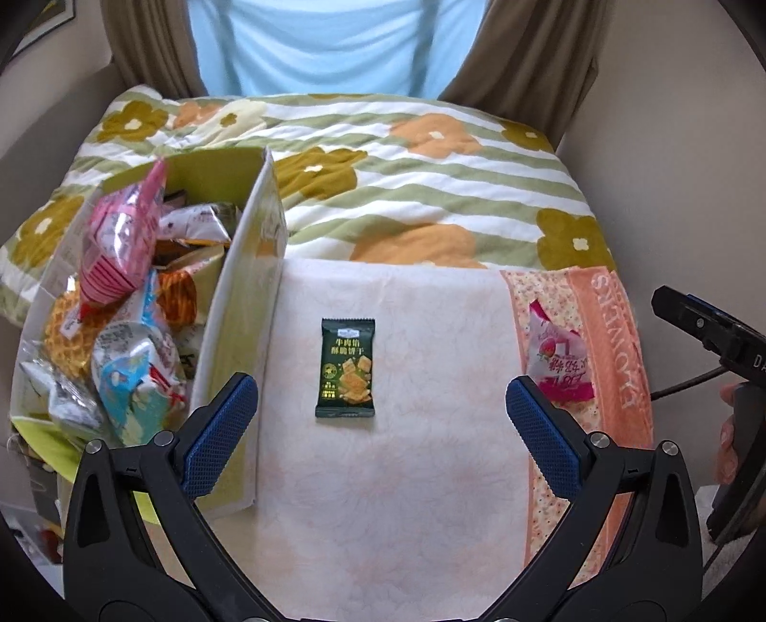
is the dark green cracker packet near (347, 339) thinner than 1.4 inches across
(yes/no) Answer: no
please estimate depth for the dark green cracker packet near (347, 339)
A rough figure will do. Reply in plain English. Answer: About 11 inches from the camera.
